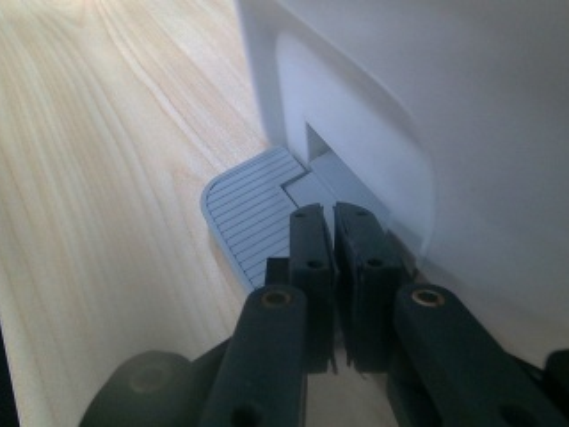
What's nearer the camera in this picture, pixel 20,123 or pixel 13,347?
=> pixel 13,347
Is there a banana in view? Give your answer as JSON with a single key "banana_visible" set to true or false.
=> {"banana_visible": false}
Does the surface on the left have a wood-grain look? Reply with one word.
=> Yes
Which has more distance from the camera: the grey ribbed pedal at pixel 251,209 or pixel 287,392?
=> grey ribbed pedal at pixel 251,209
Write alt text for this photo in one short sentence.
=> A dark gripper reaches toward a grey ribbed pedal at the base of a white plastic object on a light wooden surface.
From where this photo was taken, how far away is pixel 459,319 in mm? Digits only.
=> 62
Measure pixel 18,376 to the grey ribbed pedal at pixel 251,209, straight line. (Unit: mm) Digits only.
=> 86
